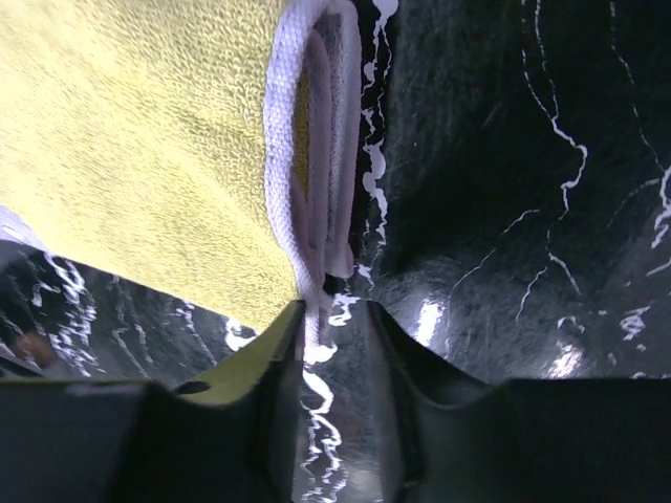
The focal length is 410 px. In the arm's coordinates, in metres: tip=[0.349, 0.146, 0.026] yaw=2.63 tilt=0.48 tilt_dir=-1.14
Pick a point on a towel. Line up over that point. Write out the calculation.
Towel: pixel (129, 198)
Where the gripper would land: (352, 281)
Offset right in the picture ≈ -0.081 m
Offset up in the picture ≈ 0.032 m
Picture right, in the arm's axes = (cos(yaw), sin(yaw)) = (cos(2.63), sin(2.63)) = (-0.872, 0.490)
Picture up, in the arm's axes = (-sin(yaw), cos(yaw)) = (-0.490, -0.872)
Move = offset right × picture right + offset up × picture up = -0.081 × (-0.872, 0.490) + 0.032 × (-0.490, -0.872) = (0.055, -0.068) m
New position = tip + move = (0.349, 0.146) + (0.055, -0.068) = (0.404, 0.078) m
Distance to move = √(0.055² + (-0.068)²) = 0.087 m
Lined up to begin with (within 0.02 m)? 0.087 ≥ 0.02, so no
